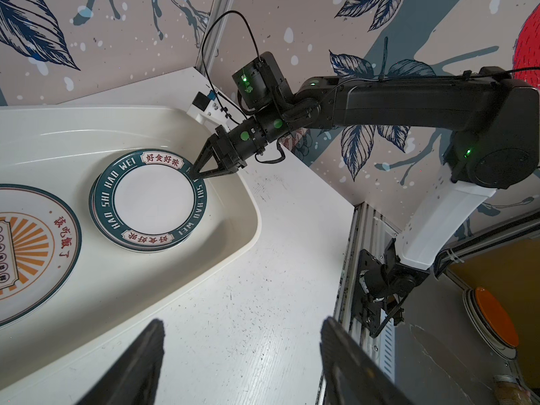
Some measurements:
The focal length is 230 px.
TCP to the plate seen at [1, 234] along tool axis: 18.8 centimeters
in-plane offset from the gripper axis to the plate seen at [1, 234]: left by 31.0 centimeters, down by 8.5 centimeters
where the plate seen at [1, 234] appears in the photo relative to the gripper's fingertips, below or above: above
